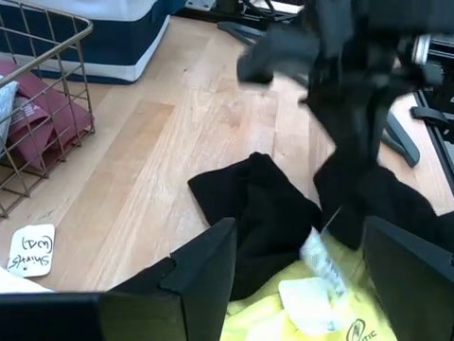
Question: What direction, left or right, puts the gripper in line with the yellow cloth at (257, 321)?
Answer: left

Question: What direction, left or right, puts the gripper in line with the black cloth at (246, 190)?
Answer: left

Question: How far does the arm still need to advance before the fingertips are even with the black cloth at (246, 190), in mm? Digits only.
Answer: 152

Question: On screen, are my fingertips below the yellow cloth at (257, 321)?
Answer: no

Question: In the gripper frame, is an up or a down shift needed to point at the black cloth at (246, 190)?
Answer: down

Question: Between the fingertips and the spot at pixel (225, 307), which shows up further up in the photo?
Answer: the fingertips

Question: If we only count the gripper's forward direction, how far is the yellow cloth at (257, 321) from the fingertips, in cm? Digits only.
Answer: 4.6

